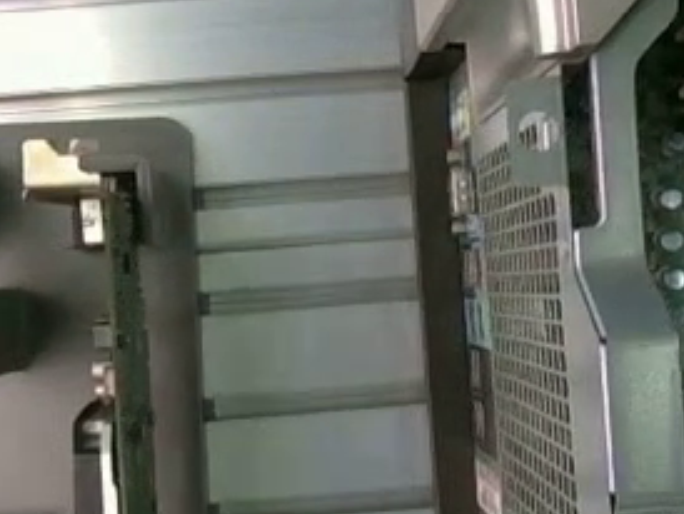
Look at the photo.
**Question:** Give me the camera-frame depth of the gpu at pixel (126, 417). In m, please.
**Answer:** Approx. 0.292 m.

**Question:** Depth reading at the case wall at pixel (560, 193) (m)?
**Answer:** Approx. 0.227 m.

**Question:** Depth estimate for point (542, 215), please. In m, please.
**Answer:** Approx. 0.243 m.

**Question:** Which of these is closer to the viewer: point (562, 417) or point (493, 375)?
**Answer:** Point (562, 417).

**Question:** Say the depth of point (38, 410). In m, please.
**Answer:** Approx. 0.359 m.

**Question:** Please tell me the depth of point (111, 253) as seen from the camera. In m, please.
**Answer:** Approx. 0.282 m.

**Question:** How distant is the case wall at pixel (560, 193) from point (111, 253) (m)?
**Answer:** Approx. 0.129 m.

